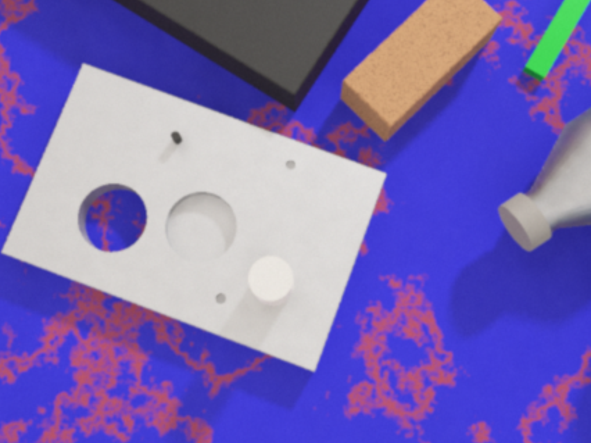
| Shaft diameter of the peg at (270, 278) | 0.9 in |
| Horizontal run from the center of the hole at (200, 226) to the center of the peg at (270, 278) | 2.1 in |
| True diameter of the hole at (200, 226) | 1.6 in |
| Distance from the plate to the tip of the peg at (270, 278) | 1.9 in |
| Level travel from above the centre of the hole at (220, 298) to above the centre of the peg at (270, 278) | 1.2 in |
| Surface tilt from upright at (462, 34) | 90° |
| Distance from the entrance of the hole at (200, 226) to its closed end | 0.4 in |
